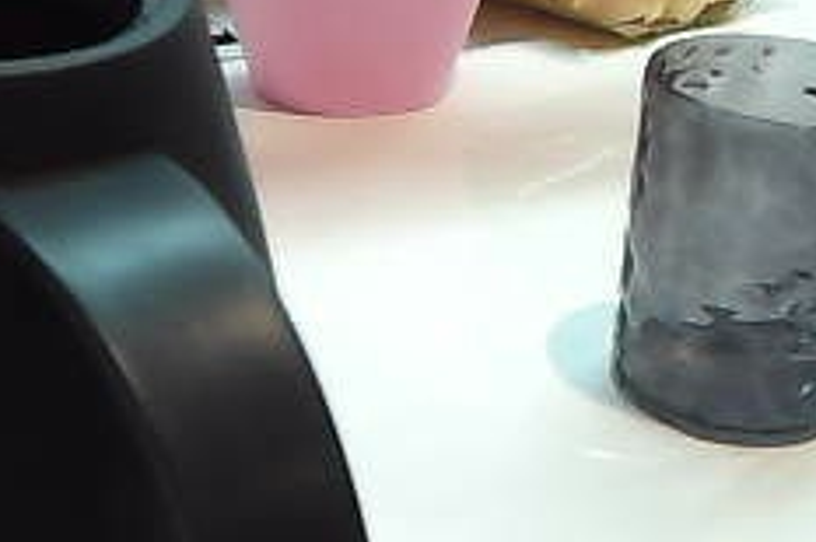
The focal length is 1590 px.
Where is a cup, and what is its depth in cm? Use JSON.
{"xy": [772, 138], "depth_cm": 41.1}
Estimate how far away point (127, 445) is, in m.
0.22
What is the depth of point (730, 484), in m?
0.43
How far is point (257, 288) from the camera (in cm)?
20.3
